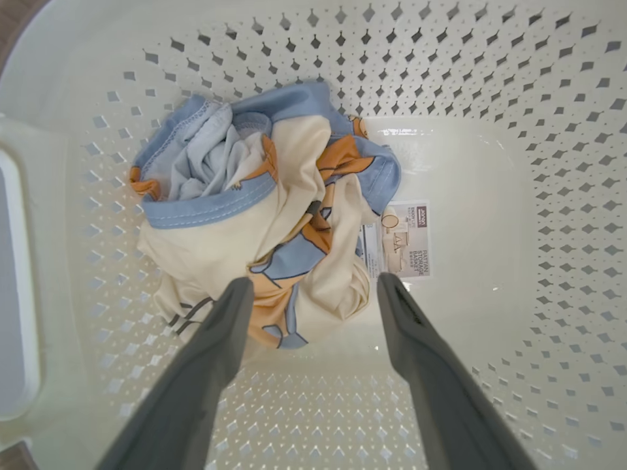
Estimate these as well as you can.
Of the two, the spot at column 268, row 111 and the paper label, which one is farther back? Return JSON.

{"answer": "paper label"}

